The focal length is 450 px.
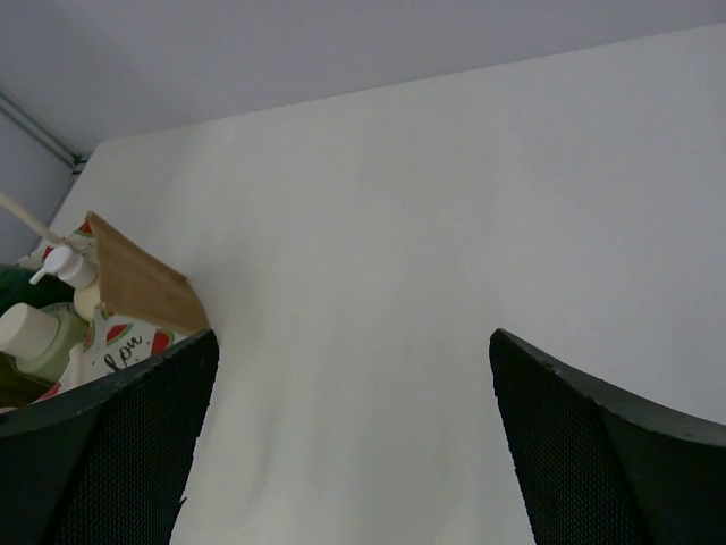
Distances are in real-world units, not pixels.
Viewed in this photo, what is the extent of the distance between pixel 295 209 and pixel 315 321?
0.568 ft

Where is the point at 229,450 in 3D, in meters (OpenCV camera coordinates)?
(-0.135, 0.176, 0.448)

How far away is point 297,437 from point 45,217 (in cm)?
74.5

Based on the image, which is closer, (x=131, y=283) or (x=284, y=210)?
(x=131, y=283)

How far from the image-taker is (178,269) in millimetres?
608

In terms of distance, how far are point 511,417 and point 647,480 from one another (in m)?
0.06

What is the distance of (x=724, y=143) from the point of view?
434 mm

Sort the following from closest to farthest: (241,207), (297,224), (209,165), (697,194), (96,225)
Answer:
1. (697,194)
2. (96,225)
3. (297,224)
4. (241,207)
5. (209,165)

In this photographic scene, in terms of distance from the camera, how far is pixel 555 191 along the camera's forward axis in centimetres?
47.1

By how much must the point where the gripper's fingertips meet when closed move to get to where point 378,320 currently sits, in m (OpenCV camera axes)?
(0.020, 0.026, 0.316)

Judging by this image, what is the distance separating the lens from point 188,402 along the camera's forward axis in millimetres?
123

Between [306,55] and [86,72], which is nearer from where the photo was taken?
[306,55]

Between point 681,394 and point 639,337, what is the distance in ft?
0.17

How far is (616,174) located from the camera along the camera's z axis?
1.498 feet

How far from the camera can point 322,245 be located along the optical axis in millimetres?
541

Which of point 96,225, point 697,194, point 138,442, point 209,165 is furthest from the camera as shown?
point 209,165

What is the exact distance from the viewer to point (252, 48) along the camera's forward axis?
63.0cm

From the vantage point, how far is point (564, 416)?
9.5 centimetres

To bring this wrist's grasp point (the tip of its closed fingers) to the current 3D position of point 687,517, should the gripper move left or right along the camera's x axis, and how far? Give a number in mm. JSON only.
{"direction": "right", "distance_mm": 49}

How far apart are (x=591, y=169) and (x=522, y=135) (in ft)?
0.30

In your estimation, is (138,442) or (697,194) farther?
(697,194)

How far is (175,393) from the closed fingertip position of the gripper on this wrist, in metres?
0.06

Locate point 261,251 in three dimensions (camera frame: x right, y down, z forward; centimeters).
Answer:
(-13.0, -3.2, 57.1)

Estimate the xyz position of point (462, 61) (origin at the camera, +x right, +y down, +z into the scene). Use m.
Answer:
(0.136, -0.293, 0.604)

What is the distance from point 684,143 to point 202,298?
57.0cm

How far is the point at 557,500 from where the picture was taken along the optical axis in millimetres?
98

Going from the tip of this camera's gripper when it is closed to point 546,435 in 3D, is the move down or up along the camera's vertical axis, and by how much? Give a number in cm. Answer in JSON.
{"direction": "down", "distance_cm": 1.7}
